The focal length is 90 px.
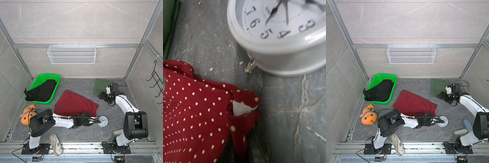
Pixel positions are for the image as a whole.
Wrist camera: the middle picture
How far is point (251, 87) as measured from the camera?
107 millimetres

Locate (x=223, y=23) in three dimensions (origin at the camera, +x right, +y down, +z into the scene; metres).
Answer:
(-0.035, -0.089, 0.144)

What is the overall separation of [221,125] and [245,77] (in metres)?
0.063

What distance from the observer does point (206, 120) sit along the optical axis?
0.124m

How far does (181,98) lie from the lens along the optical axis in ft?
0.469

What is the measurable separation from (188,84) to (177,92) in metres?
0.027

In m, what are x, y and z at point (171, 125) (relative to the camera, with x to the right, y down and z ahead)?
(-0.124, 0.070, 0.153)

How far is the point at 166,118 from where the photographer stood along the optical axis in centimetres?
16.4

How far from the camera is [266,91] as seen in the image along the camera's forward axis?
0.320 ft

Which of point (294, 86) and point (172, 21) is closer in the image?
point (294, 86)

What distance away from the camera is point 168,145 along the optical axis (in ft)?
0.500

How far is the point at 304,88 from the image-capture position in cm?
8.2

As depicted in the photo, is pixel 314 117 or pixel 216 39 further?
pixel 216 39

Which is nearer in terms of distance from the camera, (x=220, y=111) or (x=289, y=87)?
(x=289, y=87)

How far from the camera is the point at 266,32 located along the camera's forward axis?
2.36 inches

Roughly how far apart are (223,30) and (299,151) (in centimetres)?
16.5

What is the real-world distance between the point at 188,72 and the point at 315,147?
0.566 ft

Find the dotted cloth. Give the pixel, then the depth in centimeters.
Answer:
(190, 112), 13.9 centimeters
